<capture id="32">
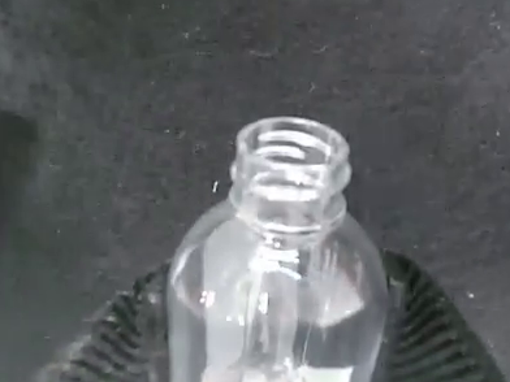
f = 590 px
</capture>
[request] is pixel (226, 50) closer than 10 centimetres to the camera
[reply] No.
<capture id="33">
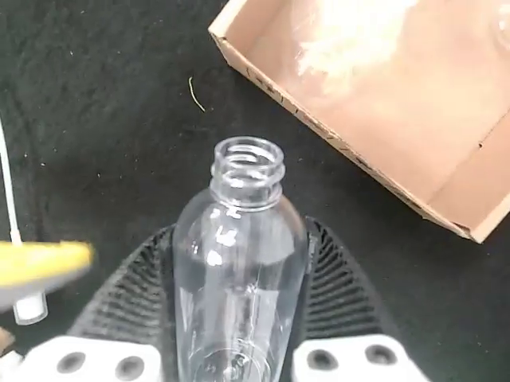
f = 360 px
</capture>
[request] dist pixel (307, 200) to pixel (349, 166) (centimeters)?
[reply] That's roughly 3.2 centimetres.
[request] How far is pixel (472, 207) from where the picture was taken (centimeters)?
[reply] Looks like 17.7 centimetres.
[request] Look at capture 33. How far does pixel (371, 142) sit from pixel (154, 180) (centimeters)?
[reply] Straight line: 13.2 centimetres.
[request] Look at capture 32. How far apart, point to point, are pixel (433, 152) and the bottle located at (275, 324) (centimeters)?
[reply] I get 6.7 centimetres.
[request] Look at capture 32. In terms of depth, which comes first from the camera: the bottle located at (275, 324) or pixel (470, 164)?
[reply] The bottle located at (275, 324), I think.
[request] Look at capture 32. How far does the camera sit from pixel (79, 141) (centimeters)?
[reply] I'd estimate 15.9 centimetres.
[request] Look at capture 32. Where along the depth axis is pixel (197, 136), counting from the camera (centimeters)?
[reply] Pixel (197, 136) sits about 15.5 centimetres away.
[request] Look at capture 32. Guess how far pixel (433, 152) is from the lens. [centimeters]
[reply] Estimated at 14.9 centimetres.
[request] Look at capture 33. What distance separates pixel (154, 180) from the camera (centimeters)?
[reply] Approximately 22.2 centimetres.
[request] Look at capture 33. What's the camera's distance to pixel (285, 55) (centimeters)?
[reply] 20.9 centimetres.
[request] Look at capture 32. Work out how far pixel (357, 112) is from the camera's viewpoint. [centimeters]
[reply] Pixel (357, 112) sits about 14.6 centimetres away.
